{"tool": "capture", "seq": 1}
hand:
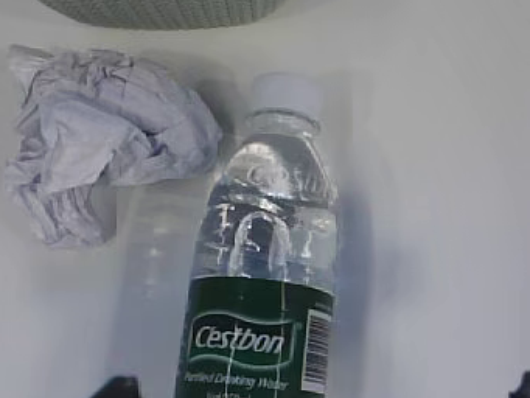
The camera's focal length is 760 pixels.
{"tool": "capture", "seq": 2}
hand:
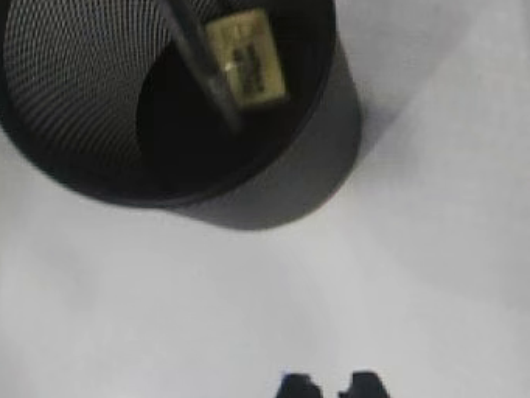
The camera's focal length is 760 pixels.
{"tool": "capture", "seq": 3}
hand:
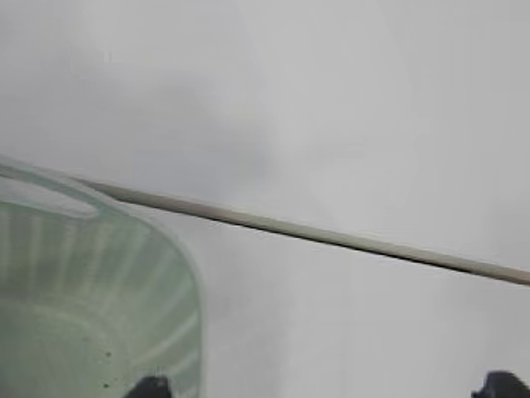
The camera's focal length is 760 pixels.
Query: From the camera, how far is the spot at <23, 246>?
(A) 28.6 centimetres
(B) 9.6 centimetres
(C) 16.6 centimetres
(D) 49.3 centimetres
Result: A
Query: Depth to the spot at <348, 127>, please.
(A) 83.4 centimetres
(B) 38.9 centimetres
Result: B
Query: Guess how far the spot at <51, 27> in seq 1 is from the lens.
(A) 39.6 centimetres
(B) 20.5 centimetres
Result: A
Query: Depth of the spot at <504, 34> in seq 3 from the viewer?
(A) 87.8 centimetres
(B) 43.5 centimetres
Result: B
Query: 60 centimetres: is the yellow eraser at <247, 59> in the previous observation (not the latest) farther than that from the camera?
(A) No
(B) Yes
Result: A
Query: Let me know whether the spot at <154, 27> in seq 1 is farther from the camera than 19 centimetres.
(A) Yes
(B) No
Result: A
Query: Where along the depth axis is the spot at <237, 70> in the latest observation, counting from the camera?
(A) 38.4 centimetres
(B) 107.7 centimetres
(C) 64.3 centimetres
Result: A
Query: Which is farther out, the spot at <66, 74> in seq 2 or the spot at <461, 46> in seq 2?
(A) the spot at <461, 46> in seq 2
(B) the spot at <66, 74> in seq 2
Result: A
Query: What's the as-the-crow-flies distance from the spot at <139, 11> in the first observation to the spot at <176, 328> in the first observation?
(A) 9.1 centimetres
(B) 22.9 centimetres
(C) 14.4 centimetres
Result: C
